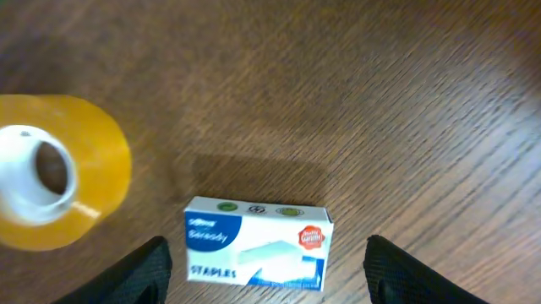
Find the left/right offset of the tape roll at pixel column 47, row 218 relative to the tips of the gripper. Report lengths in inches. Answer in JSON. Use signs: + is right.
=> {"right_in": -3.1}
